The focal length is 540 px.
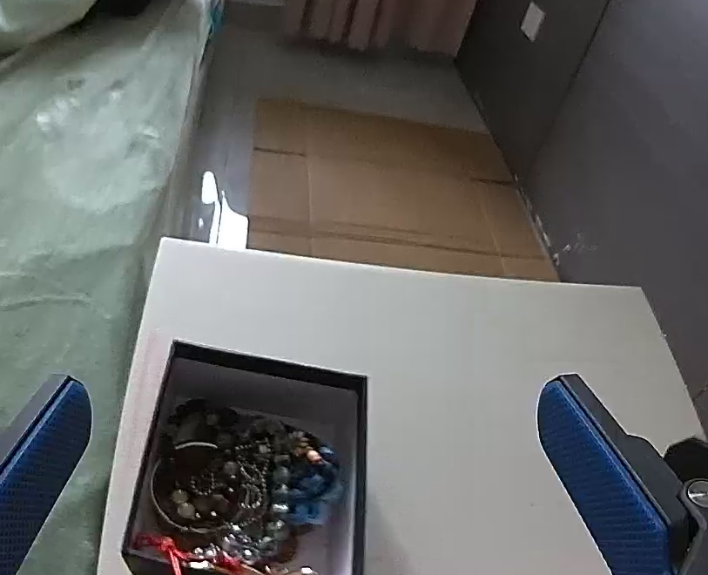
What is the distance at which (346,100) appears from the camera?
1426 millimetres

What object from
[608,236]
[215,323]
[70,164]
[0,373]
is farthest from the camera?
[608,236]

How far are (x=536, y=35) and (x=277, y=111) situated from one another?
717mm

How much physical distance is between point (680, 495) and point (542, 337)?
1.145ft

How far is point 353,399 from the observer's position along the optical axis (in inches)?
11.26

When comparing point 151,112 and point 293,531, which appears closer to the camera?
point 293,531

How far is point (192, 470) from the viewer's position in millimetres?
252

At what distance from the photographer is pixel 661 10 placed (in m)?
0.794

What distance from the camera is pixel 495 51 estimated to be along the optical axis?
1.451 meters

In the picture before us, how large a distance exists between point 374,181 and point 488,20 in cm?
73.7

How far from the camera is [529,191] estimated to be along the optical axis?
4.224 feet

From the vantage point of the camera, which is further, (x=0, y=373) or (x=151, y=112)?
(x=151, y=112)

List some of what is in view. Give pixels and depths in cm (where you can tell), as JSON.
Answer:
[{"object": "red cord", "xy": [175, 562]}, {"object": "white table", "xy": [482, 401], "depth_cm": 35.7}]

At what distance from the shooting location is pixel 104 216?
1.249 feet

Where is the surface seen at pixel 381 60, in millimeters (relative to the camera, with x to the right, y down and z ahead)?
(101, -742, 1655)

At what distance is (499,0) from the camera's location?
140.4cm

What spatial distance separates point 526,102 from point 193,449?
1.289 meters

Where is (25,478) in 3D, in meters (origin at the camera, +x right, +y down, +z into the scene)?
(-0.056, 0.035, 0.076)
